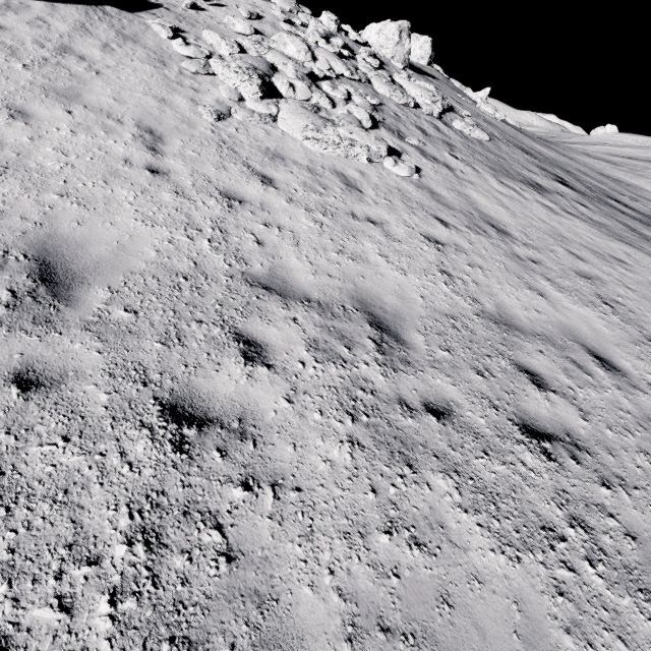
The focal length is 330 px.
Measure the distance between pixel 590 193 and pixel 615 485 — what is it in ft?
54.5

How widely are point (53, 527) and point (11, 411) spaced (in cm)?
107

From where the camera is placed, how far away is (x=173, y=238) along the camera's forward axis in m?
4.76

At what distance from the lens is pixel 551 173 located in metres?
15.4

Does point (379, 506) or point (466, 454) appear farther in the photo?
point (466, 454)

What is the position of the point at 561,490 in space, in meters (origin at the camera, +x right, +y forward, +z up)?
(2.63, 3.62, -1.84)

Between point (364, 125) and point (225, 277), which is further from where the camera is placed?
point (364, 125)

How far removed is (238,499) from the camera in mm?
2756

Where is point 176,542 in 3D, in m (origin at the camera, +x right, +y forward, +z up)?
(-1.12, 2.46, -1.64)

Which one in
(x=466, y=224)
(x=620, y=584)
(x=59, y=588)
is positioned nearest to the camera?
(x=59, y=588)

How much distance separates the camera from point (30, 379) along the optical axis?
292cm

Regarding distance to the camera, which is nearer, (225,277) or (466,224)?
(225,277)

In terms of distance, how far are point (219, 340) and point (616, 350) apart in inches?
275

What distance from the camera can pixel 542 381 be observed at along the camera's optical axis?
4.83 metres

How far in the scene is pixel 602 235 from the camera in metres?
10.7

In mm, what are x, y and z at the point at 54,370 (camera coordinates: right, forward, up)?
(-2529, 3037, -422)

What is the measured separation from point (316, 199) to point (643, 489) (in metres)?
6.61

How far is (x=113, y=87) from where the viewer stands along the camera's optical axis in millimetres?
7027

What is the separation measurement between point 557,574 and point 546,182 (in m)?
15.2

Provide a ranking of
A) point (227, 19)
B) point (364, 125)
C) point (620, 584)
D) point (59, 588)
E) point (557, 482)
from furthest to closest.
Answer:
point (227, 19) > point (364, 125) > point (557, 482) > point (620, 584) > point (59, 588)

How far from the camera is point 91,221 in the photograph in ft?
14.7

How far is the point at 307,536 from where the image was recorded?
8.87 feet

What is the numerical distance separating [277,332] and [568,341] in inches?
206
